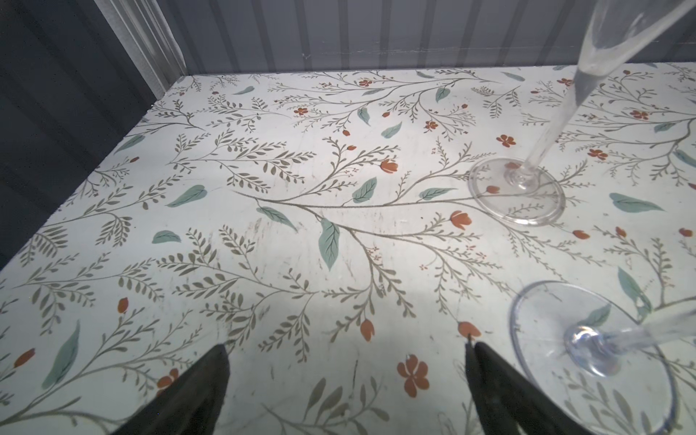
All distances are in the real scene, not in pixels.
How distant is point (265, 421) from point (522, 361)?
134 mm

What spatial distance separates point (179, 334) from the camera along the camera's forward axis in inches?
5.62

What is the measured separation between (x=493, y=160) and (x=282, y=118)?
0.708 feet

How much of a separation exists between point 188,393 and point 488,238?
7.09 inches

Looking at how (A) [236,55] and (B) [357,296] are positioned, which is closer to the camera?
(B) [357,296]

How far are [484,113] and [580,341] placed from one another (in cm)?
21.1

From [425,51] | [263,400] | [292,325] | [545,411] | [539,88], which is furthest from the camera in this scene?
[425,51]

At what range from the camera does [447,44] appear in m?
0.342

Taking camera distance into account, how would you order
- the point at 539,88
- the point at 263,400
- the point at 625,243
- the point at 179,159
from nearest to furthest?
1. the point at 263,400
2. the point at 625,243
3. the point at 179,159
4. the point at 539,88

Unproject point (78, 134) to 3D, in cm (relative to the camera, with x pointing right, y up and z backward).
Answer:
(-29.6, 8.5, -26.6)

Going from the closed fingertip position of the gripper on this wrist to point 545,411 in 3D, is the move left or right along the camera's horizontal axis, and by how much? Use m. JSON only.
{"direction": "right", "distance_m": 0.050}

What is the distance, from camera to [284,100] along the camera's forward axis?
29.1 centimetres

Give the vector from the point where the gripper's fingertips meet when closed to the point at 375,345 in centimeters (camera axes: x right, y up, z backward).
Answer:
(1.6, -1.5, -4.1)

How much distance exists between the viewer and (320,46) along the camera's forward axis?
0.352 meters

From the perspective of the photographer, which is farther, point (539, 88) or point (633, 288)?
point (539, 88)

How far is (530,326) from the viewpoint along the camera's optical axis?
13.7 centimetres

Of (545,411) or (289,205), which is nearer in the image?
(545,411)

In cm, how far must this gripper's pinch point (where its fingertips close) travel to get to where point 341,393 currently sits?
4.4

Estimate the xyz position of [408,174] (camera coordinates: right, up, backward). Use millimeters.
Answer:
(52, 35, -212)

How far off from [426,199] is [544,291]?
0.303 ft

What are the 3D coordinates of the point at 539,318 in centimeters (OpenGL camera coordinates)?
(11.0, -5.4, -13.9)

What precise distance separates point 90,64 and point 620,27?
0.457 metres

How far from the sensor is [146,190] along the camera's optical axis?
21.4 cm

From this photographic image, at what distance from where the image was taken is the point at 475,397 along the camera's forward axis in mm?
88

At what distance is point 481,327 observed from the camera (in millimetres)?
138

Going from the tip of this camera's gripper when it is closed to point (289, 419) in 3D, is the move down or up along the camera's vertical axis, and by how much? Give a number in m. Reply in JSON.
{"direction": "down", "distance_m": 0.041}

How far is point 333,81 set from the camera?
1.032ft
